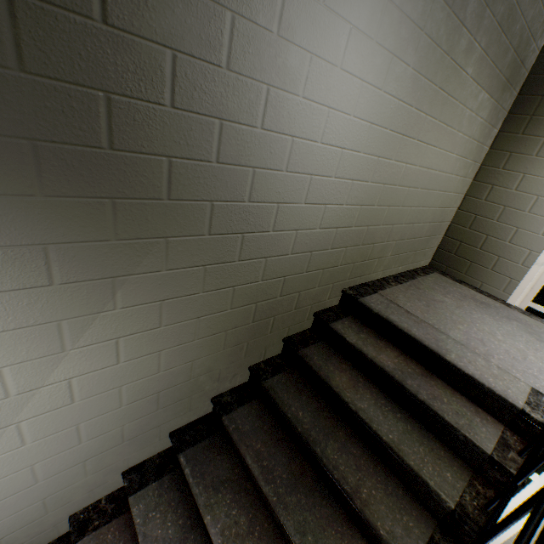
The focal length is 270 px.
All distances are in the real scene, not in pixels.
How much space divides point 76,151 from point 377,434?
2004mm

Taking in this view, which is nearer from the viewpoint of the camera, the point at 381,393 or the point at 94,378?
the point at 94,378

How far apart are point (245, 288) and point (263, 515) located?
1.33 metres

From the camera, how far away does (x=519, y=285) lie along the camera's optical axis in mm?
2867

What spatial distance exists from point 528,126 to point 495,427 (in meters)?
2.84

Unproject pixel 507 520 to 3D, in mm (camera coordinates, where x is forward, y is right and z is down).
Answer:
(1056, 915, 965)

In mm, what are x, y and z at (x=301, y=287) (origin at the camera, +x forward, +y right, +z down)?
(2023, 218, 117)

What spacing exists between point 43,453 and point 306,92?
7.10ft

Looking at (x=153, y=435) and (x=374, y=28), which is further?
(x=153, y=435)

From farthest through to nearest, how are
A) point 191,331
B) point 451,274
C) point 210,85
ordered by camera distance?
point 451,274 > point 191,331 > point 210,85

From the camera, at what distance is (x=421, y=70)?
168 cm

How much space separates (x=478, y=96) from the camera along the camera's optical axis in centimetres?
226

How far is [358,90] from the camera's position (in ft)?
4.77

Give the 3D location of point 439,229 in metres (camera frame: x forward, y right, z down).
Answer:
(3.18, 1.95, -0.50)

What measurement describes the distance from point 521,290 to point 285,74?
128 inches

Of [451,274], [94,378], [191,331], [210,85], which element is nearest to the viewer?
[210,85]

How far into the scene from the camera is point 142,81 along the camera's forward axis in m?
0.89

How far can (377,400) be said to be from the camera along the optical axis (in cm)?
185

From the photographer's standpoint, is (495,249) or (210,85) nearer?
(210,85)

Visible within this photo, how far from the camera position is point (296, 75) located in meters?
1.20

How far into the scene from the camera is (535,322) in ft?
8.74

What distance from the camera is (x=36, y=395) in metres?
1.18

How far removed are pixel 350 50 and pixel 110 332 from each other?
1.75 m
